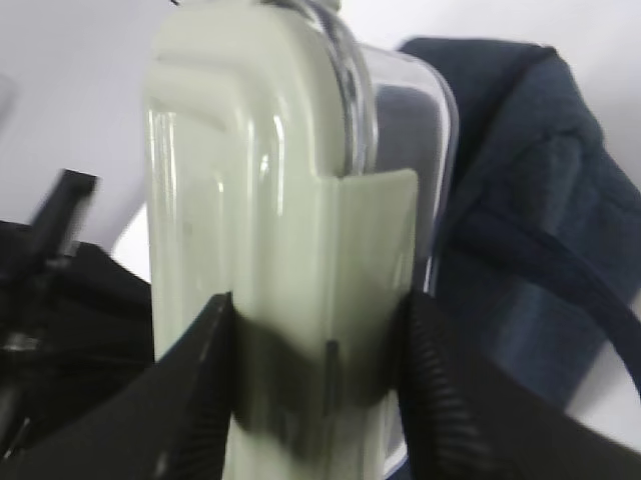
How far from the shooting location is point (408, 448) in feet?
0.346

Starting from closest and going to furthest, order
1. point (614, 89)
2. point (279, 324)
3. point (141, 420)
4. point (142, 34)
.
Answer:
point (141, 420), point (279, 324), point (614, 89), point (142, 34)

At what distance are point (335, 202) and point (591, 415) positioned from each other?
0.257m

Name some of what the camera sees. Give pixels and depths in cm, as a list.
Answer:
- box (261, 200): 9.3 cm

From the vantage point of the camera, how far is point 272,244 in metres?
0.093

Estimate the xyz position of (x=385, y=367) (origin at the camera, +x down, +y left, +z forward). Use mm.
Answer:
(30, -13, 102)

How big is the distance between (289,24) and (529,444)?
7.7 centimetres

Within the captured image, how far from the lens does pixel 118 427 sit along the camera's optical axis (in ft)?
0.220

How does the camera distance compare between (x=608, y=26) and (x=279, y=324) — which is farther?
(x=608, y=26)

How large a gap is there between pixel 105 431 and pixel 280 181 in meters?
0.048

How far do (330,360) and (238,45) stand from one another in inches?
2.58

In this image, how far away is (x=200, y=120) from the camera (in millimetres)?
113

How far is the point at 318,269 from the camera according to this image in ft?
0.288

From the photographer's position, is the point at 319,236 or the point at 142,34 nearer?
the point at 319,236

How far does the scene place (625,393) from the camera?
0.857ft

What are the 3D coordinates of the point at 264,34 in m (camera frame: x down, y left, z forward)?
(-0.036, 0.011, 0.094)

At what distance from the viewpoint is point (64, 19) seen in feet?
1.744

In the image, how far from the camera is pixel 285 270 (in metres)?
0.092
